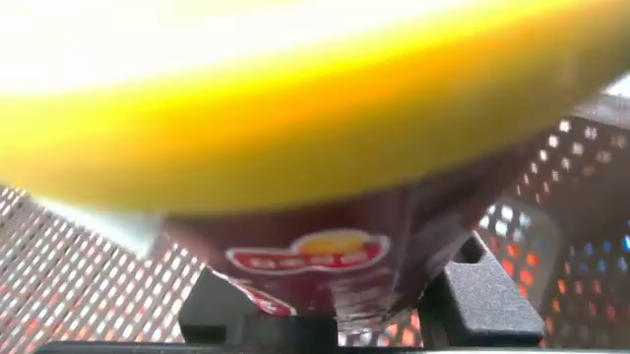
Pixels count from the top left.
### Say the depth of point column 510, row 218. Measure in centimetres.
about 19.7 cm

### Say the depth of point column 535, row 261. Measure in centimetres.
about 18.6 cm

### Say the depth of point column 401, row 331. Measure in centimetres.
about 18.4 cm

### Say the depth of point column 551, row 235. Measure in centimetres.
about 19.0 cm

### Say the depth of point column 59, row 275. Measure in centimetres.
about 25.5 cm

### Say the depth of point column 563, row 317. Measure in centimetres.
about 16.1 cm

